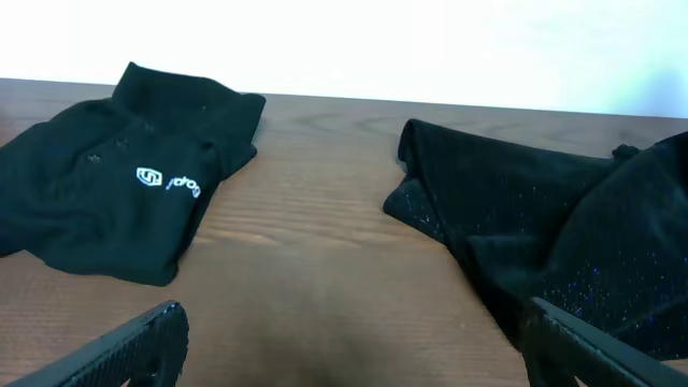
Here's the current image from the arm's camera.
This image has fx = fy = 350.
The fingertips would come level with the black fabric garment at <113, 171> after a forward move of 229 millimeters.
Relative to the jaws, the side-to-side position of the black fabric garment at <113, 171> is 219 millimeters left.
